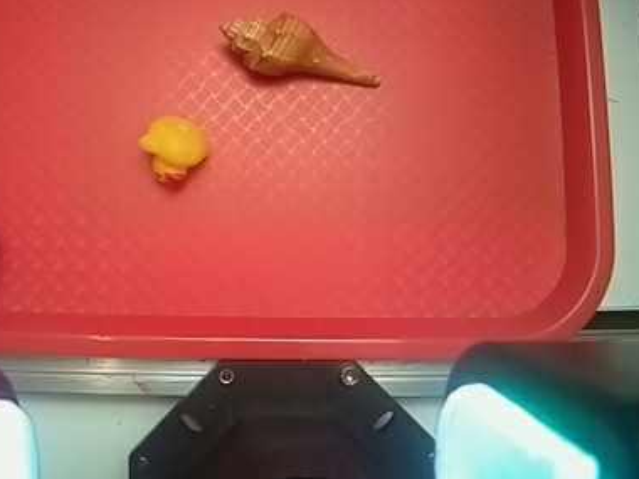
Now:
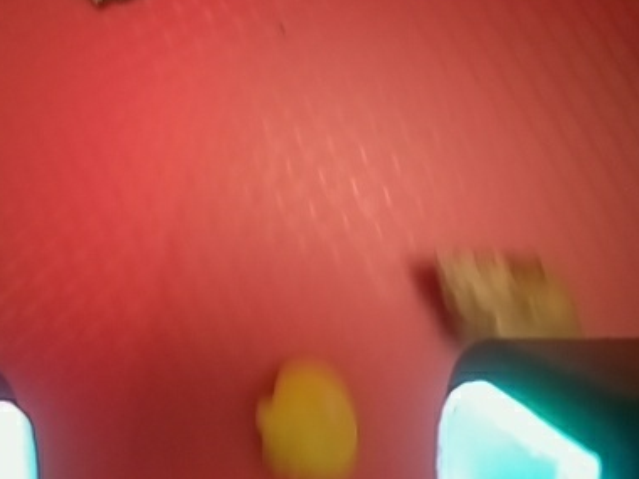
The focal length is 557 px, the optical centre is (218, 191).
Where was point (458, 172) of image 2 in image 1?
out of view
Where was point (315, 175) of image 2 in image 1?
[148, 15]
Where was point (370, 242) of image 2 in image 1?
[194, 45]
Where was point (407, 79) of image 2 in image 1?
out of view
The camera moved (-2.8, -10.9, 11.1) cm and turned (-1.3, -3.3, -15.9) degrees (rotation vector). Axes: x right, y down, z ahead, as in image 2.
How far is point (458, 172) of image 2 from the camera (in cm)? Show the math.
Same point in image 1: out of view, so can't triangulate
Depth ≈ 20.9 cm
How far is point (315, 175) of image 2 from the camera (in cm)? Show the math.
Same point in image 1: (148, 15)
Lens distortion: small
Corrected for the turn = (148, 15) rotated by (1.3, 3.3, 15.9) degrees = (232, -6)
Parallax in y = -6 − 175 = -181 px
Pixels from centre = -6 − 191 = -197 px
Depth = (focal length × move down − pixels from centre × move ahead) ÷ parallax = (557 × (-10.9) − (-197) × 11.1) ÷ (-181) = (-6071.3 − (-2186.7)) ÷ (-181) = -3884.6 ÷ (-181) = 21.5 cm
